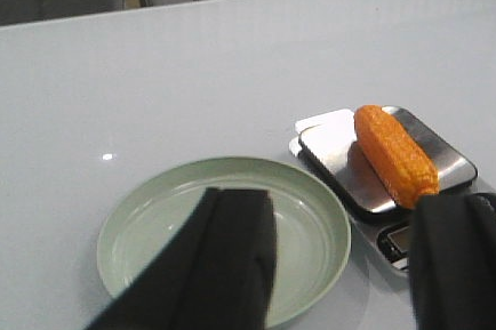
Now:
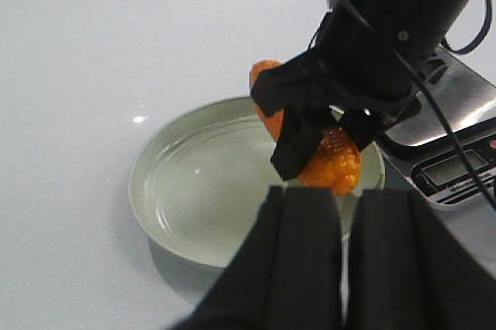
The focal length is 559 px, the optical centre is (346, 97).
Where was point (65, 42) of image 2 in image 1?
[41, 96]
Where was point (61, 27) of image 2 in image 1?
[37, 80]
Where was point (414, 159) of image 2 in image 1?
[379, 224]
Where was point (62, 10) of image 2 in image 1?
[39, 63]
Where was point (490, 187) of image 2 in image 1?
hidden
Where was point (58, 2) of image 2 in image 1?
[36, 55]
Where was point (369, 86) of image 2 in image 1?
moved
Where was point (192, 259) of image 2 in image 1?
hidden
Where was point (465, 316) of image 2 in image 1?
on the gripper
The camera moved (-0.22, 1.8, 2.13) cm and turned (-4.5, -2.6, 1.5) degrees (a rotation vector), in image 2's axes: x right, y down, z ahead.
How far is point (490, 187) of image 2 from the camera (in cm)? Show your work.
Match in image 1: hidden, so can't triangulate
Depth: about 45.0 cm
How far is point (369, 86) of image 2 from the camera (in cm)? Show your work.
Match in image 1: it moved, so can't triangulate
Depth: about 33.3 cm
